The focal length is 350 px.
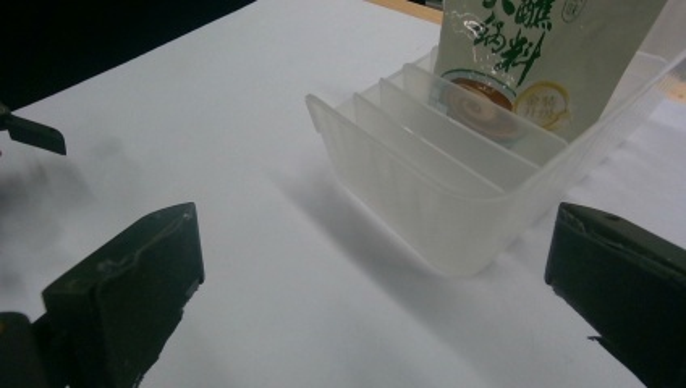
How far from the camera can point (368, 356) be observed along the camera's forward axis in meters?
0.20

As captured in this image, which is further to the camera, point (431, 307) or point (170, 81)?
point (170, 81)

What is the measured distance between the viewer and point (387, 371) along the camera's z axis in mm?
188

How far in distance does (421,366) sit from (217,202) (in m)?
0.19

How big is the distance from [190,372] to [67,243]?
0.535 feet

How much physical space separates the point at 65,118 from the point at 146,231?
0.42 meters

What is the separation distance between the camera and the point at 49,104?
1.357 feet

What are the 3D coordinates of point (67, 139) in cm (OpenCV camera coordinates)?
(-28.7, -5.6, 36.4)

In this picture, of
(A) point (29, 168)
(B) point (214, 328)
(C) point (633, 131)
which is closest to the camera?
(B) point (214, 328)

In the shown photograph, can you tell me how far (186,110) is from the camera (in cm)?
36.7

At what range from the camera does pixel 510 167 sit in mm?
225

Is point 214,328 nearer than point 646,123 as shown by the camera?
Yes

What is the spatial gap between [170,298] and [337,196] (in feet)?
0.66

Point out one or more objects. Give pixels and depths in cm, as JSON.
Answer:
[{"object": "green packet", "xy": [550, 55], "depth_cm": 18.4}]

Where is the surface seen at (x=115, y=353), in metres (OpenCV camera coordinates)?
(-0.038, 0.026, 0.058)

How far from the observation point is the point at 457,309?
20.2cm

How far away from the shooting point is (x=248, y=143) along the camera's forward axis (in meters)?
0.32

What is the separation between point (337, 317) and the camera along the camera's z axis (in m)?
0.21
